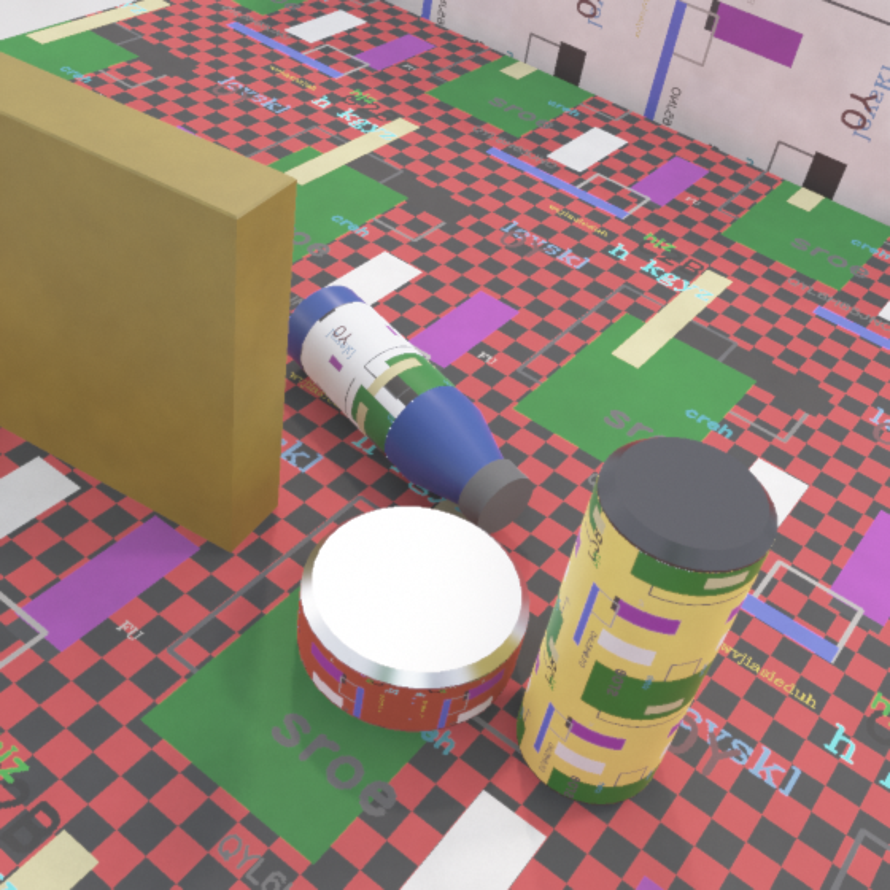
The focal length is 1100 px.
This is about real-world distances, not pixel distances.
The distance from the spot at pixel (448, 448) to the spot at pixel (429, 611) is 8.5 centimeters.
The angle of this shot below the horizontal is 42°.
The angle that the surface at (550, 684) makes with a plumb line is 0°.
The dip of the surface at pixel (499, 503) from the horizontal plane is 89°.
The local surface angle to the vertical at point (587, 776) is 0°.
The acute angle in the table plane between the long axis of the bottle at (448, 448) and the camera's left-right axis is 52°.
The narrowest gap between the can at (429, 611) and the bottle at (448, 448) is 1.2 centimeters.
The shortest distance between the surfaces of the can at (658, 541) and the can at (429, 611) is 0.9 centimeters.
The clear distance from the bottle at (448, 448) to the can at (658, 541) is 7.0 centimeters.
